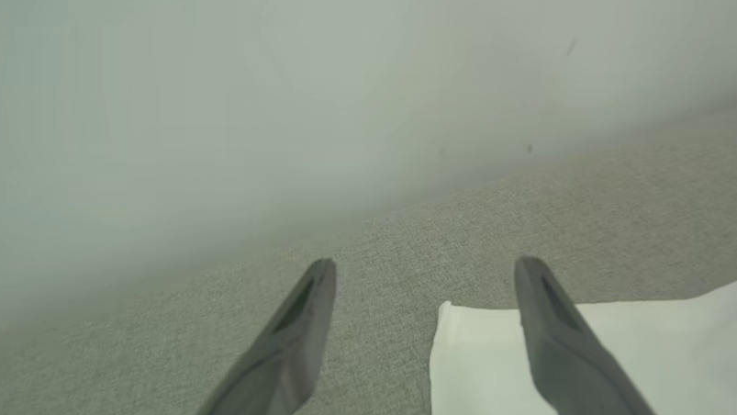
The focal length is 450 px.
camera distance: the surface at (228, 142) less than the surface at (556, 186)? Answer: no
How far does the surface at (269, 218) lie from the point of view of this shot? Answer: 41.0 cm
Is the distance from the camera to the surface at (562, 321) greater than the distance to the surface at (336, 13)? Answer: no
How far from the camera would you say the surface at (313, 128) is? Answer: 37.3 cm
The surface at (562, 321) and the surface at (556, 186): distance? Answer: 22.8 cm
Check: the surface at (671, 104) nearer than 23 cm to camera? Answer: no
